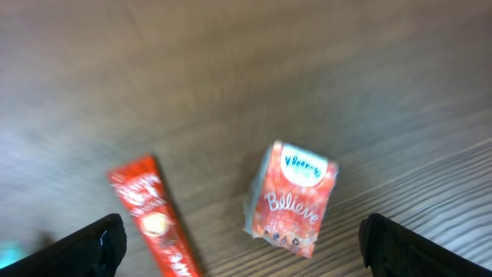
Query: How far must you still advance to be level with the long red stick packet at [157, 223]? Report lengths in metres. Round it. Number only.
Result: 0.07
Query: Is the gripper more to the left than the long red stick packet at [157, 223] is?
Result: nope
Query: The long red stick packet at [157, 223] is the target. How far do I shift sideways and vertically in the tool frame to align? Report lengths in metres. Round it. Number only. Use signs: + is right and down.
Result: [-0.06, 0.07]
